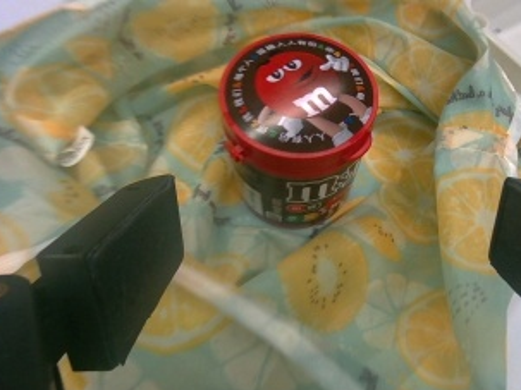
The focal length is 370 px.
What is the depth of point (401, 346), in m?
0.155
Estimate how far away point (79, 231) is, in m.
0.071
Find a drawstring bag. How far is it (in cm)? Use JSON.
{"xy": [337, 315], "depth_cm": 16.4}
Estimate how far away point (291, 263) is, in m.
0.153
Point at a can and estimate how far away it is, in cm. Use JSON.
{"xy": [296, 83], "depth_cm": 14.7}
